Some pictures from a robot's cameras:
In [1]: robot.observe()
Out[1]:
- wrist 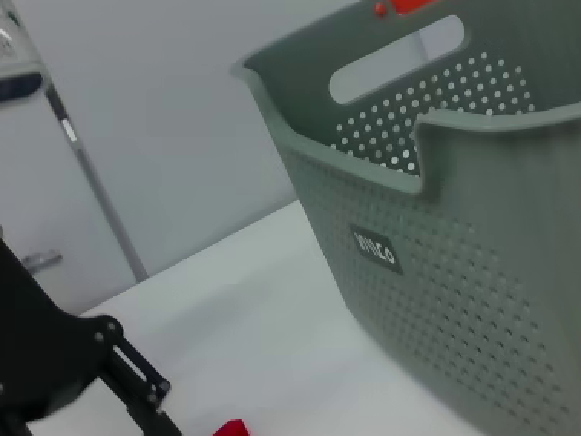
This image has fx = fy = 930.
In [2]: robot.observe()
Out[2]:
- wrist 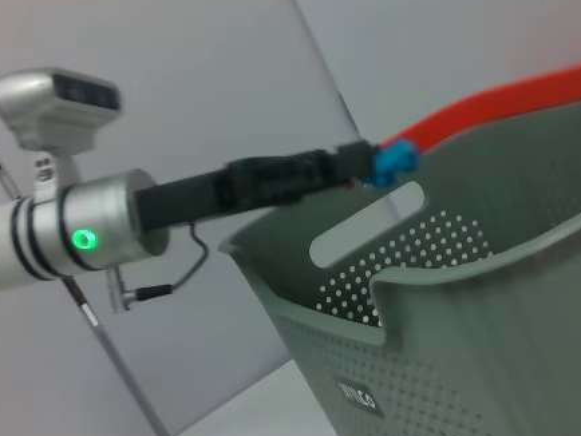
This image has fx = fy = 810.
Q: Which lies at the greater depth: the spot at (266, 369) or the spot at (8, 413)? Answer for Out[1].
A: The spot at (266, 369).
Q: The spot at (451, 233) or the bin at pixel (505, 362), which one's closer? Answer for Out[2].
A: The bin at pixel (505, 362).
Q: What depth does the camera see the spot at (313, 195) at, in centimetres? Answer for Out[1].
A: 56.2 centimeters.
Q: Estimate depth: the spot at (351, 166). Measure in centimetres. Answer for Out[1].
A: 45.1 centimeters.
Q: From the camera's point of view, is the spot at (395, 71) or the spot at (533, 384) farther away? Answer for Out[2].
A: The spot at (395, 71).
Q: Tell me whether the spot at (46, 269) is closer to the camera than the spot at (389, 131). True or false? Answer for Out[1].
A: False.
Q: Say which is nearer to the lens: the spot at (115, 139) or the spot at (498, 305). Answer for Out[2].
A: The spot at (498, 305).
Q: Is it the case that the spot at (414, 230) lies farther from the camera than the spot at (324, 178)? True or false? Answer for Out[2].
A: True.
